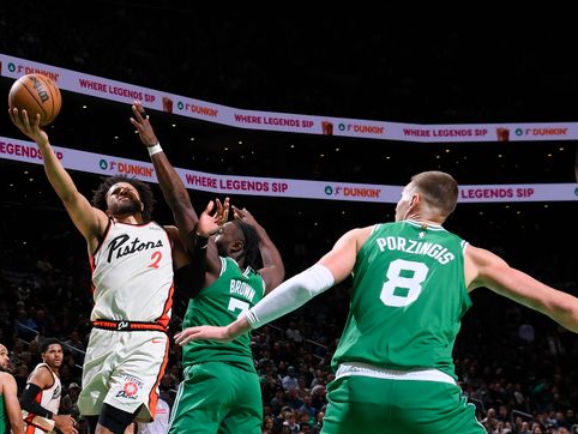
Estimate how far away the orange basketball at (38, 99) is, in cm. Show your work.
Opposite edges: (12, 84), (60, 111)
Actual size ~ 31.1 cm
Size in the image = sqrt((60 - 12)**2 + (111 - 84)**2) = 55 px
Focal length ~ 1010 px
Depth = focal length * actual size / size in the image = 1010 * 31.1 / 55 = 571.1 cm
